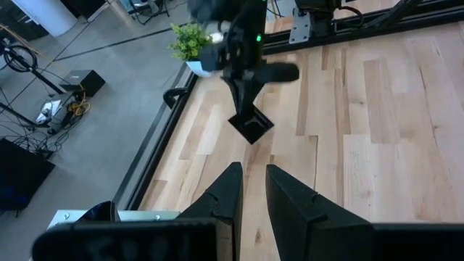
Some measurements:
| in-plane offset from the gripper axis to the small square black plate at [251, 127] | right 2.2 centimeters, then down 8.9 centimeters |
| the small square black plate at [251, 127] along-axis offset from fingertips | 32.6 centimeters |
